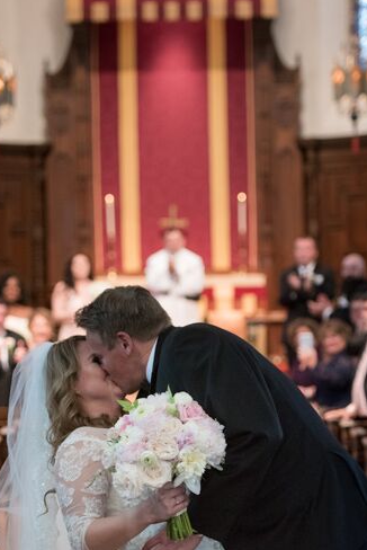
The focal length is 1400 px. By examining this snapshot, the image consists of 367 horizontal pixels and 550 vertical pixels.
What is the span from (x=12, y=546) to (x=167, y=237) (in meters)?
9.31

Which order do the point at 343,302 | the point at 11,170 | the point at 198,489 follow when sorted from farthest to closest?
the point at 11,170 → the point at 343,302 → the point at 198,489

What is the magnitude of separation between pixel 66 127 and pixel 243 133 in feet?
7.41

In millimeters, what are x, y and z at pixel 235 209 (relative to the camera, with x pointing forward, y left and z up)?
(17973, -665, 836)

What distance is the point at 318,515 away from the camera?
148 inches

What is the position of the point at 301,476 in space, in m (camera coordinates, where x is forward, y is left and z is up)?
(3.75, -0.32, -0.54)

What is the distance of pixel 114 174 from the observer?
18049 mm

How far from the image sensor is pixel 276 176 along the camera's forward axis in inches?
712

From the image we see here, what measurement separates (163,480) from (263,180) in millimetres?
14721

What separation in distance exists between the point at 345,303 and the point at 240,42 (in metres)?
5.81

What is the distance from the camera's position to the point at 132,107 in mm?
18058

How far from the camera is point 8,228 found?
58.7 feet

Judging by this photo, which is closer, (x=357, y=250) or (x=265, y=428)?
(x=265, y=428)

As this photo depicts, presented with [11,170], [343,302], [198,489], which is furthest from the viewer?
[11,170]

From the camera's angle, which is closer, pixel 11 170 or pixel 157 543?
pixel 157 543

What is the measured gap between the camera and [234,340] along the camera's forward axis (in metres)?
3.70

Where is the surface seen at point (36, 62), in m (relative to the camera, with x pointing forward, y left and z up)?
(18.17, 1.89, 2.73)

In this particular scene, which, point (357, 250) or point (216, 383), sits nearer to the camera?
point (216, 383)

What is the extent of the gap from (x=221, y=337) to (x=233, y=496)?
1.36ft

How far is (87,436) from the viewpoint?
3.76 m

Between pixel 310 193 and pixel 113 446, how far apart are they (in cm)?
1483

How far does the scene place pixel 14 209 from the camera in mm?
17975

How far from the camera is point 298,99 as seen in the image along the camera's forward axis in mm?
18145
